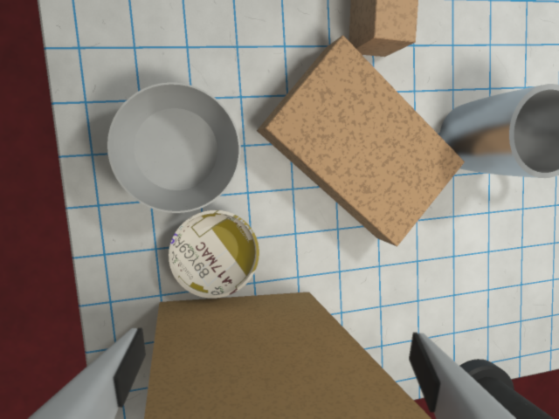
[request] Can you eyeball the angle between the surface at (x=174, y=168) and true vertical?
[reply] 90 deg
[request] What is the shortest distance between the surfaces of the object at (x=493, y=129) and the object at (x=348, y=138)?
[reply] 0.006 meters
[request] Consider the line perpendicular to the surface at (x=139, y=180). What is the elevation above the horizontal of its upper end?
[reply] 23 deg
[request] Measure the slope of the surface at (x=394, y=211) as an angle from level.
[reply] 0 deg
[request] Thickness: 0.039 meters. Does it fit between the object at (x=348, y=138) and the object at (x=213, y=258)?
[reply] Yes
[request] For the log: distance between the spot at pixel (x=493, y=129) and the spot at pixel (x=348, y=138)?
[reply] 0.129 meters
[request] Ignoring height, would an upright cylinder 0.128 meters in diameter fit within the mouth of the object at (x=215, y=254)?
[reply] No
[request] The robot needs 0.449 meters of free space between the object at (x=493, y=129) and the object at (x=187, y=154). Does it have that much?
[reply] No
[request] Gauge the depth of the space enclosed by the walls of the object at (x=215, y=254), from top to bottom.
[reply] 0.019 meters
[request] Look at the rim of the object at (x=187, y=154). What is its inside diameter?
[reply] 0.105 meters
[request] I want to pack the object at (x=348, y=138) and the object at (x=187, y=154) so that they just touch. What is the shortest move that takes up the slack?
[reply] 0.026 meters
